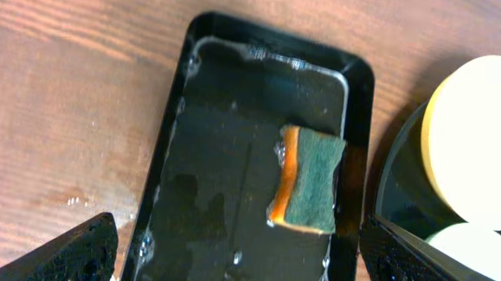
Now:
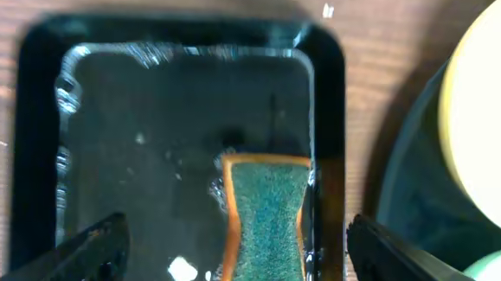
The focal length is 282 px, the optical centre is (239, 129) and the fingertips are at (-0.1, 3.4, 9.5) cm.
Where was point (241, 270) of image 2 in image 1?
[296, 197]
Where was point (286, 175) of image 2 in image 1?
[331, 144]
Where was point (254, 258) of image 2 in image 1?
[304, 193]
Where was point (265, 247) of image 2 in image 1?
[310, 189]
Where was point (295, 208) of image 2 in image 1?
[334, 164]
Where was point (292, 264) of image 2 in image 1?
[328, 200]
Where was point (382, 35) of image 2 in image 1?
[388, 79]
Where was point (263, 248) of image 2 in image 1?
[309, 189]
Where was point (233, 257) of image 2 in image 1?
[288, 190]
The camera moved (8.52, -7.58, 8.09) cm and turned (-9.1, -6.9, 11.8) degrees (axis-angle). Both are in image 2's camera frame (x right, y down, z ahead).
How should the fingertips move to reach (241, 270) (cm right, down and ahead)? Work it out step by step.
Match in image 1: (296, 197)
Lens distortion: small
Corrected for the turn = (296, 197) rotated by (9.1, 6.9, -11.8) degrees = (339, 136)
Shift in y = 136 − 270 = -134 px
Pixels from centre = 136 − 129 = 7 px
Depth = (focal length × move down − pixels from centre × move ahead) ÷ shift = (282 × (-7.58) − 7 × 8.09) ÷ (-134) = (-2137.56 − 56.63) ÷ (-134) = -2194.19 ÷ (-134) = 16.4 cm
Right of the camera = (x − centre x) × depth ÷ focal length = (241 − 239) × 16.4 ÷ 282 = 0.1 cm
Down from the camera = (y − centre y) × depth ÷ focal length = (270 − 129) × 16.4 ÷ 282 = 8.2 cm
Offset = (right, down, depth) − fingertips = (0.1, 8.2, 16.4) − (-0.1, 3.4, 9.5) = (0.2, 4.8, 6.9) cm
If I closed now, would that point be between the fingertips? no
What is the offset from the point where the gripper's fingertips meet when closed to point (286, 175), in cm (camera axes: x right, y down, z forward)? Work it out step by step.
Match in image 1: (331, 144)
Lens distortion: small
Corrected for the turn = (331, 144) rotated by (9.1, 6.9, -11.8) degrees = (368, 75)
Shift in y = 75 − 175 = -100 px
Pixels from centre = 75 − 129 = -54 px
Depth = (focal length × move down − pixels from centre × move ahead) ÷ shift = (282 × (-7.58) − (-54) × 8.09) ÷ (-100) = (-2137.56 − (-436.86)) ÷ (-100) = -1700.7 ÷ (-100) = 17.0 cm
Right of the camera = (x − centre x) × depth ÷ focal length = (286 − 239) × 17.0 ÷ 282 = 2.8 cm
Down from the camera = (y − centre y) × depth ÷ focal length = (175 − 129) × 17.0 ÷ 282 = 2.8 cm
Offset = (right, down, depth) − fingertips = (2.8, 2.8, 17.0) − (-0.1, 3.4, 9.5) = (2.9, -0.6, 7.5) cm
If I closed now, would that point be between the fingertips? no
